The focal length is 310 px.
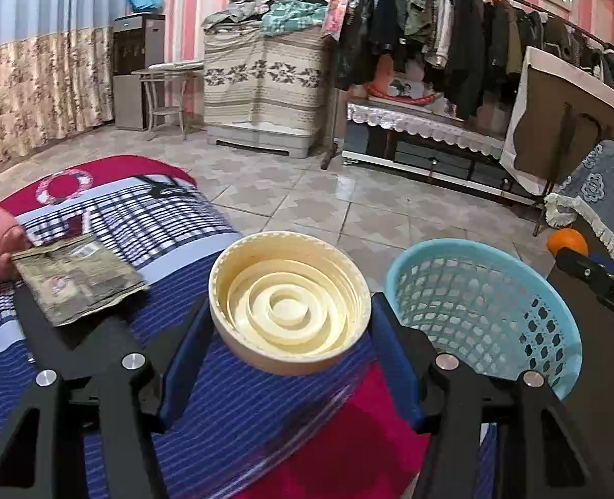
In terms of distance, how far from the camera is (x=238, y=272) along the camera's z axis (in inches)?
4.48

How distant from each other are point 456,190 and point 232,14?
178.5 cm

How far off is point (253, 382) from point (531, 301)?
14.32 inches

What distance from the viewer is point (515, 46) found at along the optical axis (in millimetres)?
1163

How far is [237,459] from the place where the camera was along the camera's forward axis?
0.492ft

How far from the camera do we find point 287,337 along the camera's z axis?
3.93 inches

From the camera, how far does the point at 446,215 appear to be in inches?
61.30

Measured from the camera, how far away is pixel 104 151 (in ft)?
5.991

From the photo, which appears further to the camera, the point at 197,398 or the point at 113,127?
the point at 113,127

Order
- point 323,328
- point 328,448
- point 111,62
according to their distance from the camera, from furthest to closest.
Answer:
point 111,62, point 328,448, point 323,328

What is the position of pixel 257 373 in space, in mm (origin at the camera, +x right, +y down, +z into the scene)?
(-33, 86, 204)

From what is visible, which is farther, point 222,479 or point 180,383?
point 222,479

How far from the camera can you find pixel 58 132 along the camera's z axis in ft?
6.096

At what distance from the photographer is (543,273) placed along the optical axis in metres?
1.210

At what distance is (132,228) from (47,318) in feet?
0.492

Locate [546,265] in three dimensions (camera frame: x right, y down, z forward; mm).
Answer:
(1231, 110, 1269)

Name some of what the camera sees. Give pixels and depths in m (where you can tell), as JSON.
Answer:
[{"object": "striped bedspread", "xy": [238, 408], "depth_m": 0.179}, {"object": "light blue mesh basket", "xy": [519, 306]}, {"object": "cream plastic lid", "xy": [289, 301], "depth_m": 0.111}, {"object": "flat grey-green packet", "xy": [78, 276], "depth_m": 0.207}]

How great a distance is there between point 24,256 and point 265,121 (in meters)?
1.831
